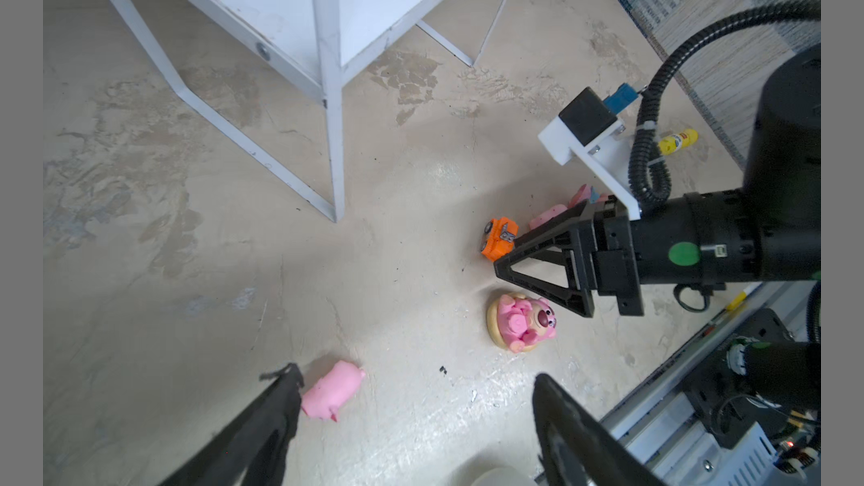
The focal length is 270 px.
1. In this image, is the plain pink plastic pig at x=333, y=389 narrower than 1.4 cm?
no
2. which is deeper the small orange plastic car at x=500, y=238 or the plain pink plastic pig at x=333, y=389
the small orange plastic car
